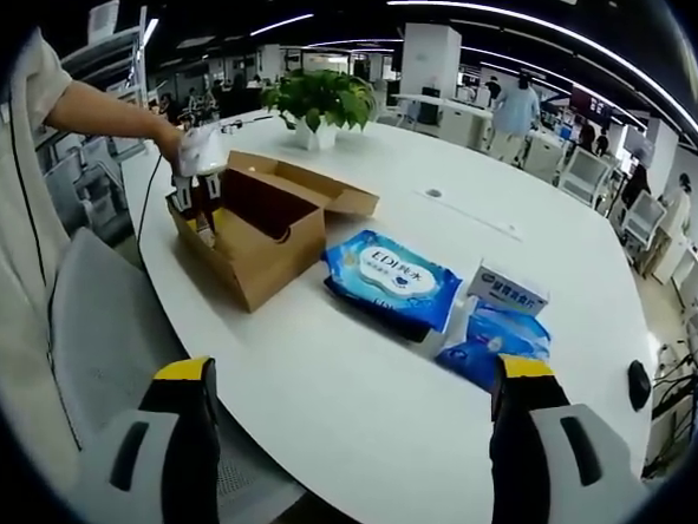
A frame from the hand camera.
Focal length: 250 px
The z-distance from the camera to the surface at 321,290 is 34.8 cm.
Taking depth into account, the surface at 321,290 and the surface at 498,270 are 24.9 cm apart.
The surface at 341,326 lies at roughly 30.7 cm from the camera.
Measured from the camera, the farther of the surface at 390,345 and the surface at 332,302 is the surface at 332,302.
When the surface at 498,270 and the surface at 298,74 are compared by distance to the camera, the closer is the surface at 498,270.
The surface at 199,248 is at a depth of 33.6 cm.
